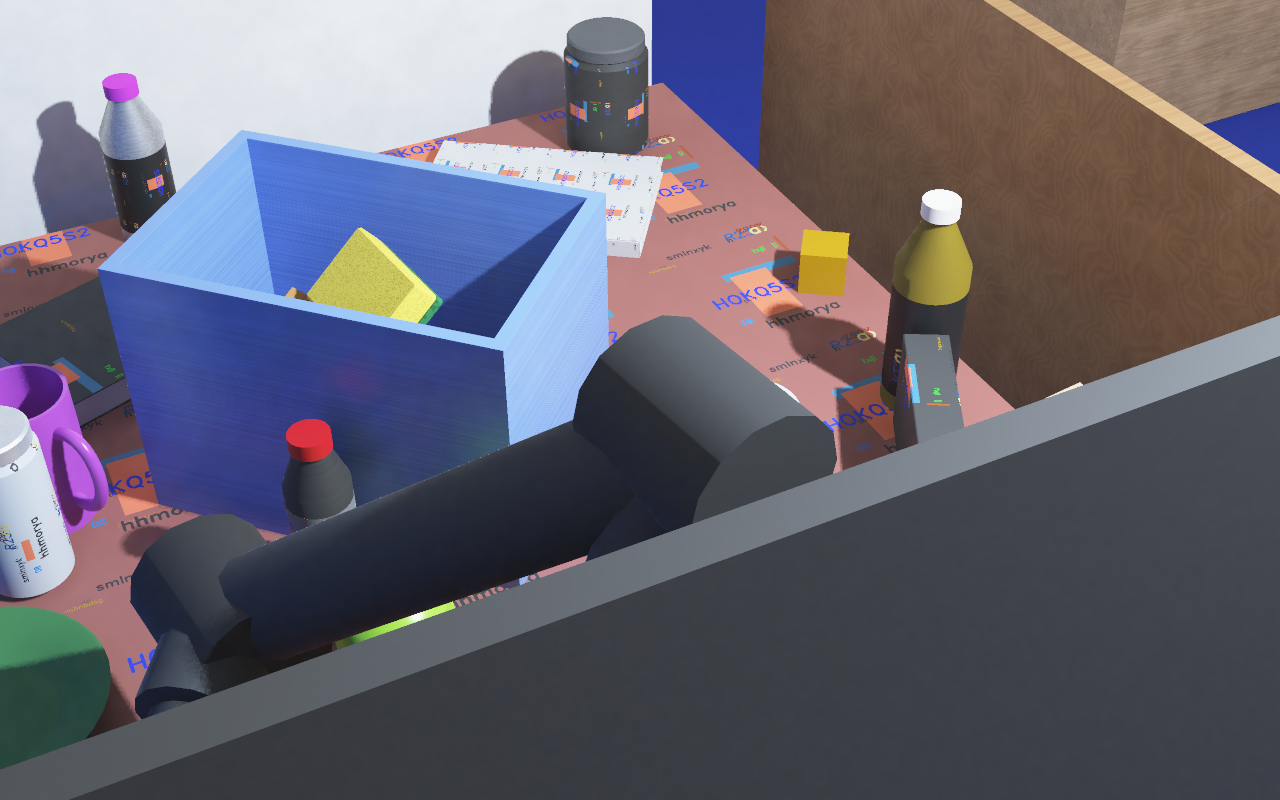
### Not the pixel distance, the real one: how far is the bottle at column 134, row 154 from the cube at column 823, row 262?
A: 2.1 ft B: 4.1 ft C: 8.0 ft D: 15.7 ft
A: 2.1 ft

### Which is closest to the camera between the bottle at column 134, row 154 and the sponge at column 374, row 282?
A: the sponge B: the bottle
A: the sponge

### Give me the range from the camera to the jar at column 606, row 86.
A: 3.1 ft B: 1.8 ft C: 5.2 ft
C: 5.2 ft

### Tell me the distance between the camera and the cube at column 823, row 262.
A: 6.8 ft B: 4.7 ft
B: 4.7 ft

### So how far is the jar at column 606, row 86 from the sponge at column 374, row 282?
A: 3.4 ft B: 1.7 ft
B: 1.7 ft

### Taking depth into account, what's the distance between point column 562, row 406 and point column 944, row 330?
A: 2.3 ft B: 1.5 ft C: 1.0 ft D: 3.4 ft
C: 1.0 ft

